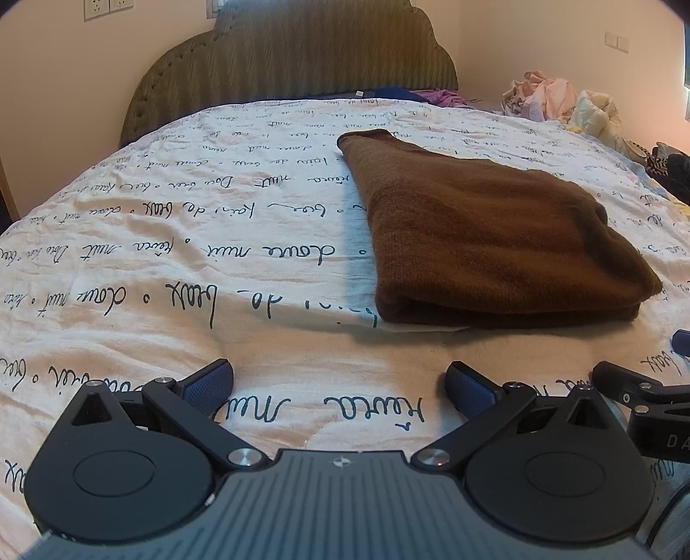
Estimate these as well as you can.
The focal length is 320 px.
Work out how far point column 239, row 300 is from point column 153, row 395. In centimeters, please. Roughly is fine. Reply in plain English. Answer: Measured point to point, point column 239, row 300 and point column 153, row 395 are 9 centimeters apart.
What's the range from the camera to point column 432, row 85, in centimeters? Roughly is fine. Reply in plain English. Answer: The z-distance from the camera to point column 432, row 85 is 169 centimeters.
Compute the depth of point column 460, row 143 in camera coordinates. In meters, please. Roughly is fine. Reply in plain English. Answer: Point column 460, row 143 sits 0.46 meters from the camera.
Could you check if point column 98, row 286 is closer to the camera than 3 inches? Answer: nope
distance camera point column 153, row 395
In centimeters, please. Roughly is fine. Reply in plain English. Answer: Point column 153, row 395 appears at a camera distance of 8 centimeters.
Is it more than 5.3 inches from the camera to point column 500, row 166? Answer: yep
